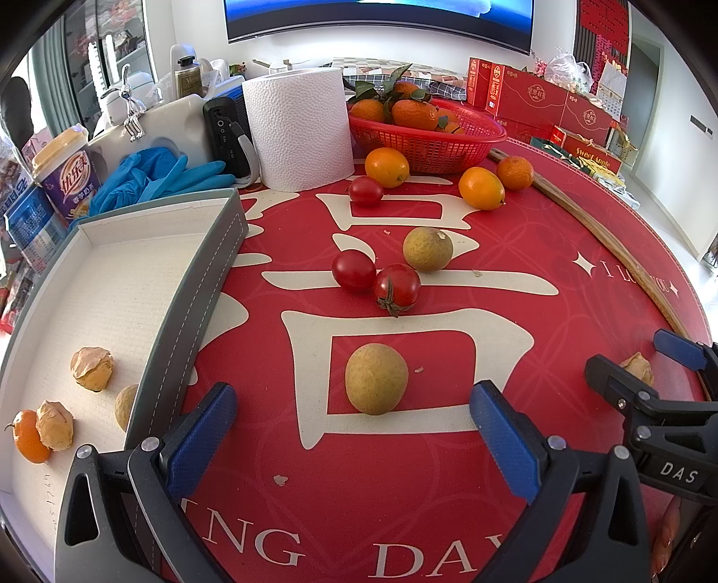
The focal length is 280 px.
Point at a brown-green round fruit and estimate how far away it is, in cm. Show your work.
Pixel: (375, 373)
Opposite edges: (376, 343), (376, 415)
Span in the image = 415 - 343 = 72 px
Real span ≈ 2.7 cm
Depth = focal length · real span / span in the image = 280 · 2.7 / 72 = 10.5 cm
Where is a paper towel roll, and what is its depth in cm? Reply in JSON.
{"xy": [297, 116], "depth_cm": 16.0}
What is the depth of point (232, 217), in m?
0.151
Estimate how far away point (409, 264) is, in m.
0.149
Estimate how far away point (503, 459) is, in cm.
7.2
